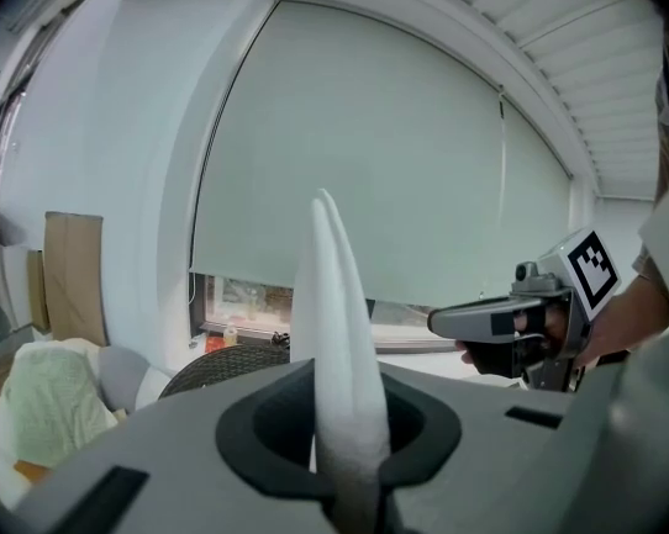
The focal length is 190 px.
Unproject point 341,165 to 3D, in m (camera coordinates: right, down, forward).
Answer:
(0.032, -0.477, 0.813)

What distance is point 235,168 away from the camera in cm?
73.2

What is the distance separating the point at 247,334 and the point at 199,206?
727 mm

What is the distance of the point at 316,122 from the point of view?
75.6 cm

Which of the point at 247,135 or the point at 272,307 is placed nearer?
the point at 247,135

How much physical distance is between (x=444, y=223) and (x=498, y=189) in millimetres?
609

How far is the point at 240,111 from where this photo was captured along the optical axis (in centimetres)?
68.0

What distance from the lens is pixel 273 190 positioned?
2.569ft

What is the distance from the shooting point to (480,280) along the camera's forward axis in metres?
1.107

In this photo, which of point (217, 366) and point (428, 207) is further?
point (428, 207)

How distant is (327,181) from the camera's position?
0.817 m

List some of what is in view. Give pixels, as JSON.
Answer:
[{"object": "cushion", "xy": [341, 317]}]

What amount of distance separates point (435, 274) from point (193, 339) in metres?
1.424

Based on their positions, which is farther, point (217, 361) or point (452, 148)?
point (452, 148)

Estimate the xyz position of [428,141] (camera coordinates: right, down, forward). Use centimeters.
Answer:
(52.7, -71.0, 86.6)

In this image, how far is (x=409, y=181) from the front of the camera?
0.885 m

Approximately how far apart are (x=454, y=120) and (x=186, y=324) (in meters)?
1.961

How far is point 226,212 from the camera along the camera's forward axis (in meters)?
0.760
